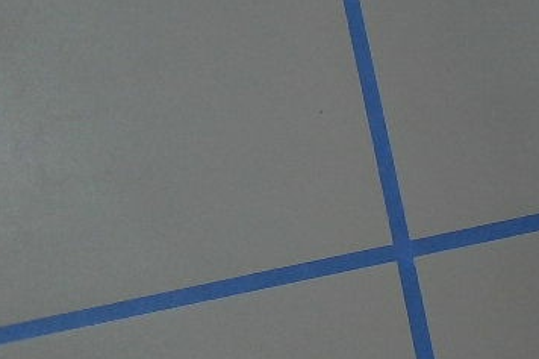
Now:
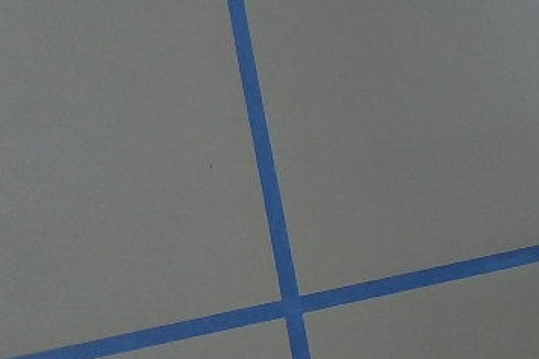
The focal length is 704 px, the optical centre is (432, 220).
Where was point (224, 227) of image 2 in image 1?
[336, 172]
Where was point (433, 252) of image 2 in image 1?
out of view
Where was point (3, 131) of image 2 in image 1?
[123, 80]
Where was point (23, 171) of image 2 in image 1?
[143, 119]
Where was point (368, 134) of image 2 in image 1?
[477, 76]
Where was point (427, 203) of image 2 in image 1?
[538, 146]
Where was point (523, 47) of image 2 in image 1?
out of view
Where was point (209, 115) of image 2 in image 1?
[318, 61]
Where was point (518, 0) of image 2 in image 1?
out of view
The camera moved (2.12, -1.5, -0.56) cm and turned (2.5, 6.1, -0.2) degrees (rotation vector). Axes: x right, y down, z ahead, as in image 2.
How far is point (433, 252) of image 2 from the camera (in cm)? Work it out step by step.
Match in image 1: out of view, so can't triangulate
Estimated depth ≈ 42.4 cm
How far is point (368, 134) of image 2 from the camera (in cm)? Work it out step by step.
Match in image 1: (477, 76)
Lens distortion: small
Without the rotation = (477, 76) rotated by (-2.5, -6.1, 0.2) degrees = (402, 108)
Shift in x = 402 - 368 = 34 px
Pixels from centre = 402 - 432 = -30 px
Depth = (focal length × move right - pixels from centre × move ahead) / shift = (704 × 2.12 - (-30) × (-0.56)) / 34 = (1492.48 - 16.8) / 34 = 1475.68 / 34 = 43.4 cm
